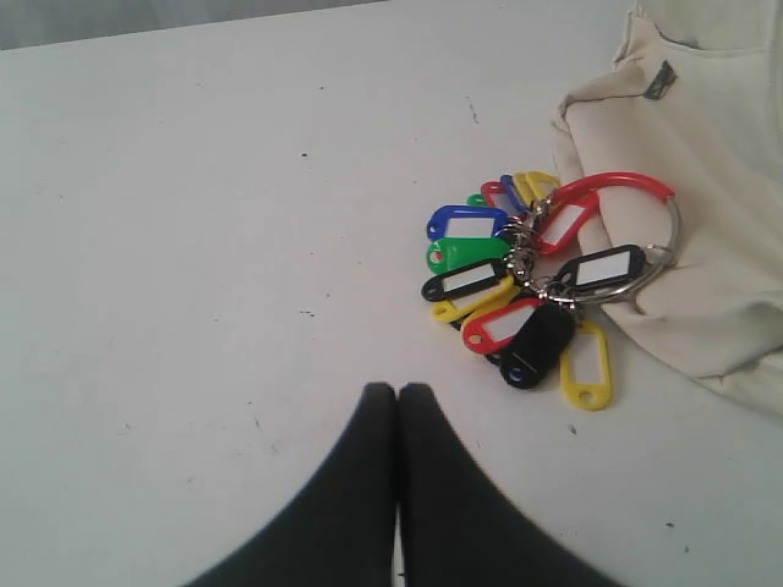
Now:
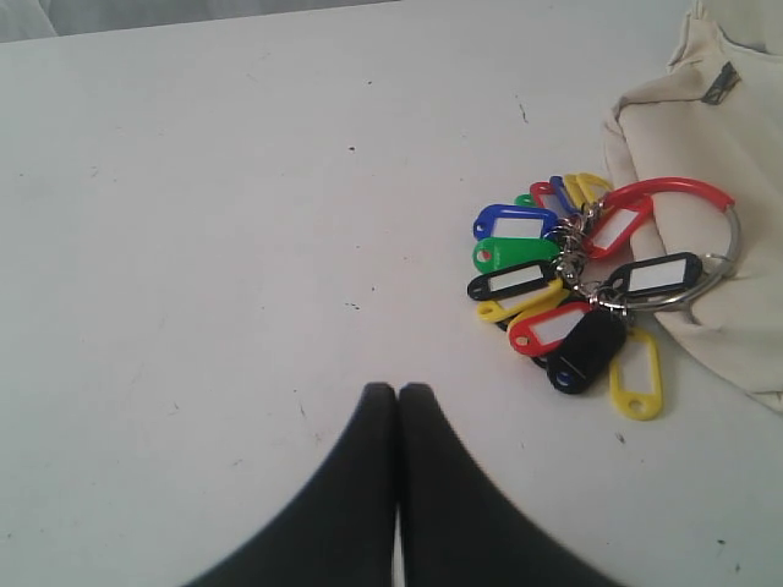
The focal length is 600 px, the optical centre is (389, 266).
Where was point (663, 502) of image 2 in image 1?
[614, 490]
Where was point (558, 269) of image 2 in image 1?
[509, 267]
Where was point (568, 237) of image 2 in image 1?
[518, 235]
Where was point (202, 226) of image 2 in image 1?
[153, 239]
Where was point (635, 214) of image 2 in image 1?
[582, 209]
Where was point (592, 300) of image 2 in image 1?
[542, 295]
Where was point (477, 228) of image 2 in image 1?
[431, 229]
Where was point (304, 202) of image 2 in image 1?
[257, 210]
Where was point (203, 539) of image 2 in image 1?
[158, 558]
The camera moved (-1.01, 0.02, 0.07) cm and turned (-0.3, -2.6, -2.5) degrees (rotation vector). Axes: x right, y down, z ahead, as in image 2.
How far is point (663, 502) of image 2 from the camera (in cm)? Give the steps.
Match in image 1: (614, 490)
Lens distortion: small
Without the rotation = (614, 490) rotated by (0.3, 2.6, 2.5) degrees = (635, 501)
Disparity in x = 635 − 663 = -28 px
Pixels from centre = 635 − 389 = 246 px
Depth = (focal length × move right − pixels from centre × move ahead) / disparity = (600 × (-1.01) − 246 × 0.07) / (-28) = (-606 − 17.22) / (-28) = -623.22 / (-28) = 22.3 cm
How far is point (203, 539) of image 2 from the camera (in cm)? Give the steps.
Match in image 1: (158, 558)
Lens distortion: small
Without the rotation = (158, 558) rotated by (0.3, 2.6, 2.5) degrees = (177, 540)
Disparity in x = 177 − 203 = -26 px
Pixels from centre = 177 − 389 = -212 px
Depth = (focal length × move right − pixels from centre × move ahead) / disparity = (600 × (-1.01) − (-212) × 0.07) / (-26) = (-606 − (-14.84)) / (-26) = -591.16 / (-26) = 22.7 cm
